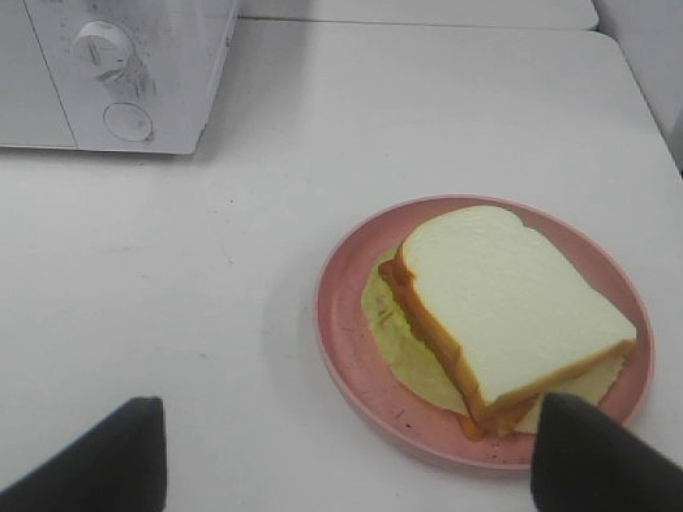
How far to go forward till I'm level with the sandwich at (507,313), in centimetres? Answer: 24.1 centimetres
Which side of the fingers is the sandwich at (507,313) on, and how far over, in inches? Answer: 3.8 inches to the right
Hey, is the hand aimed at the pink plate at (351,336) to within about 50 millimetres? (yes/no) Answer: No
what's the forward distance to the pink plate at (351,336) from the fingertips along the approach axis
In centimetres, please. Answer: 27.0 centimetres
